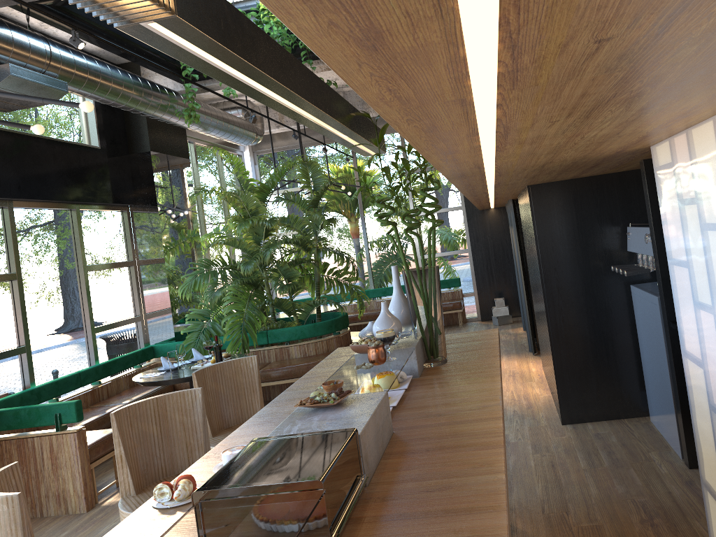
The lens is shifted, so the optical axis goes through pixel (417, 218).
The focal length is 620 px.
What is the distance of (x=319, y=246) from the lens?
8.46 meters

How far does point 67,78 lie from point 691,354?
5.43 metres

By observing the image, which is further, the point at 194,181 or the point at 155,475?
the point at 194,181

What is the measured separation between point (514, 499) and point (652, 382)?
149 centimetres

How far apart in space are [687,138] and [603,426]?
10.4 feet

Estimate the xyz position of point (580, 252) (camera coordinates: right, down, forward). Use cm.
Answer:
(136, 28, 517)

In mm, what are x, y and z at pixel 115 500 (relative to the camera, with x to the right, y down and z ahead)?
(-2392, 2231, 4922)

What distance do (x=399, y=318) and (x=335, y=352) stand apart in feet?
3.21

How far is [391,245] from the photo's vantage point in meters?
11.8

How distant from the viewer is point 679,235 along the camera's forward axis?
9.51 ft

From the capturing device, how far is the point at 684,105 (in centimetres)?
189

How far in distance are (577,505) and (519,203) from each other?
12.4 feet

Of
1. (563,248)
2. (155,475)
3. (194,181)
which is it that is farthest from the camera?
(194,181)

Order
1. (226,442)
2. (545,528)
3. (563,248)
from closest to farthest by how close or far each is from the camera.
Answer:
(226,442)
(545,528)
(563,248)

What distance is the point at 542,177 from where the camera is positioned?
4402mm

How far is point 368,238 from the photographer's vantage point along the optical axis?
11.9 metres

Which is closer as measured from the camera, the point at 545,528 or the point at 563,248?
the point at 545,528

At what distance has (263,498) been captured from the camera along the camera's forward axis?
4.69 ft

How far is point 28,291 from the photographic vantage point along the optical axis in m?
6.10

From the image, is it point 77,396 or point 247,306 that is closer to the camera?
point 77,396

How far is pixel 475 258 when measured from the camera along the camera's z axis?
11379mm

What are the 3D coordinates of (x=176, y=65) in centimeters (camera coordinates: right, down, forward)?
(-275, -175, 708)

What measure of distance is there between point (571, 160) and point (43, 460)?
4.53m
